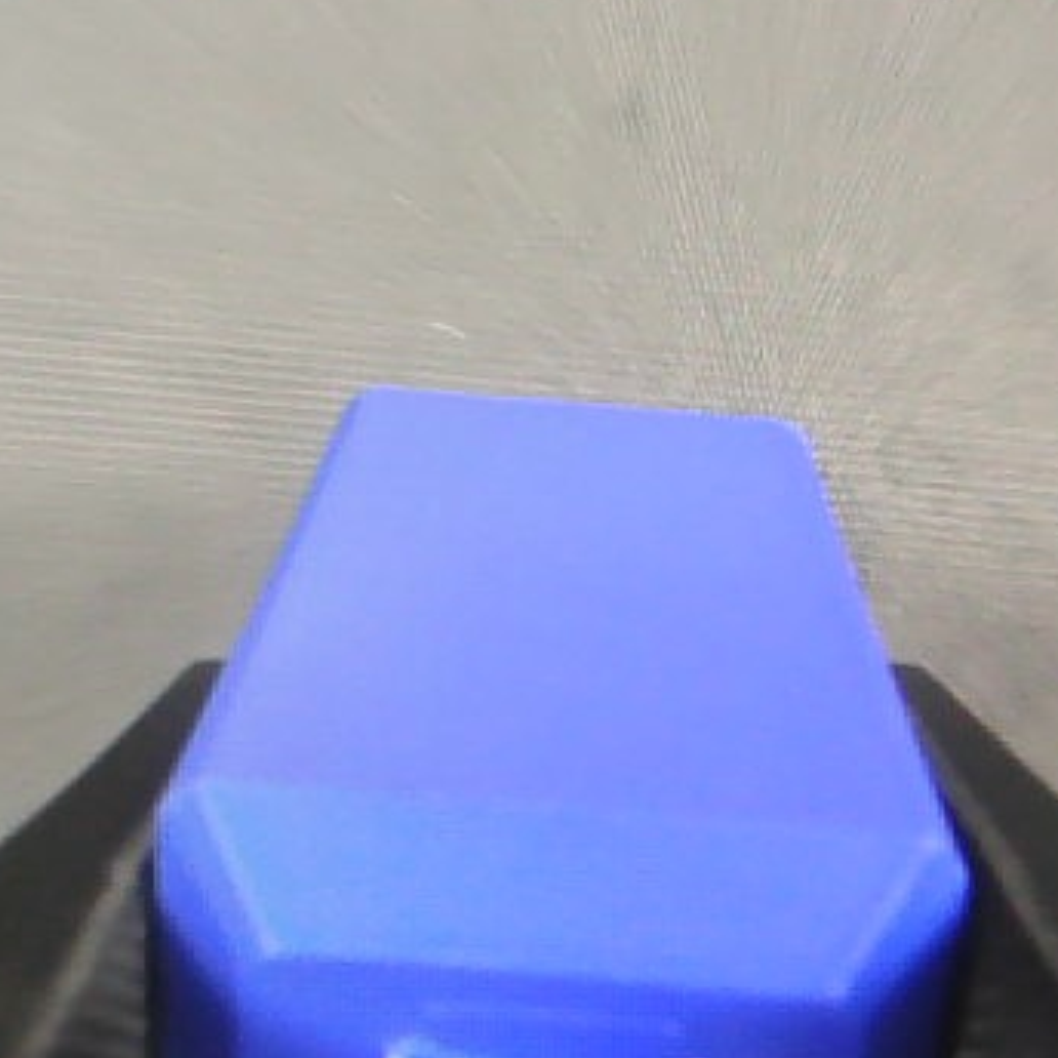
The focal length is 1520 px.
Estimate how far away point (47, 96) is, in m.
0.291
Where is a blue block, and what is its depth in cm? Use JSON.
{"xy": [558, 875], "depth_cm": 8.0}
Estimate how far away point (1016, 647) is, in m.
0.295
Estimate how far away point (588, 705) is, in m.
0.092
